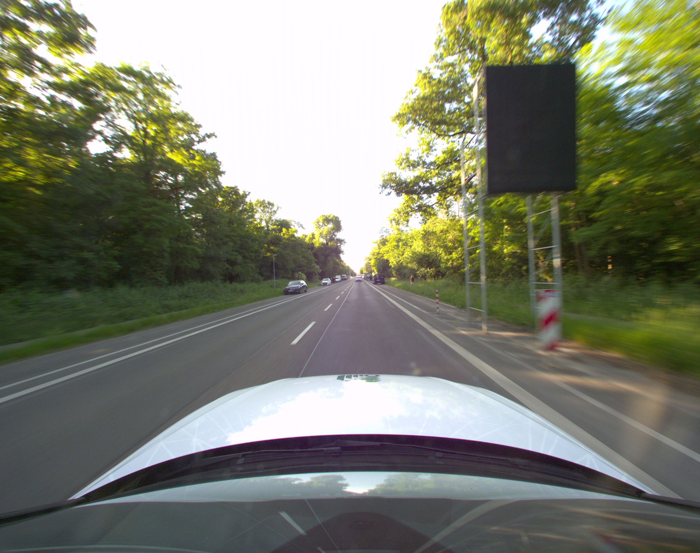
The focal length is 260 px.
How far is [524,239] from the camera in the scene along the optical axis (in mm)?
17005

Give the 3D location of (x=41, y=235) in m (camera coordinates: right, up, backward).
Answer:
(-18.27, 2.26, -15.27)

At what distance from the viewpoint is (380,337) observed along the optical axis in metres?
6.52

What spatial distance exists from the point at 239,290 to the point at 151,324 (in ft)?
56.2

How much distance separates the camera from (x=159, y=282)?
19617 mm

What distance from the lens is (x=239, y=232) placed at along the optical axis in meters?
33.3

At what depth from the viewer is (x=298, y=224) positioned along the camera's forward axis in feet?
261

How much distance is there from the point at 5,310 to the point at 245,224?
28.4 metres

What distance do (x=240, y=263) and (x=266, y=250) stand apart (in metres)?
21.3

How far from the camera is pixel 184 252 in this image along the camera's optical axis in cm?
2267

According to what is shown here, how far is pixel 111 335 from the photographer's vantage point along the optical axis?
8.77 m

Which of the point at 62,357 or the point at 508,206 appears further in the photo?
the point at 508,206

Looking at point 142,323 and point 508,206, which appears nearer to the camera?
point 142,323

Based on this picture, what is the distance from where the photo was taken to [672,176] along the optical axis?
656 centimetres

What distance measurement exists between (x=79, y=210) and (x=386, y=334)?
69.7 feet

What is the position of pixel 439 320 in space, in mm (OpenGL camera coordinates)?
(2860, -1519, -8889)

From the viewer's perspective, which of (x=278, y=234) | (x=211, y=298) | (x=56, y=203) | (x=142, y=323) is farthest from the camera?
(x=278, y=234)

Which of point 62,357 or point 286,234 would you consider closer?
point 62,357

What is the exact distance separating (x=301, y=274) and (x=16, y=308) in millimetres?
49163

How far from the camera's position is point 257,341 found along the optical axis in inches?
259

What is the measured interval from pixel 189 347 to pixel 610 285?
16531mm

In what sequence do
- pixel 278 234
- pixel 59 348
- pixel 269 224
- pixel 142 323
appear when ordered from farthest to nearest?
pixel 269 224, pixel 278 234, pixel 142 323, pixel 59 348

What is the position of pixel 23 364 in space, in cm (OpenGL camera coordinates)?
(-743, -197, -587)
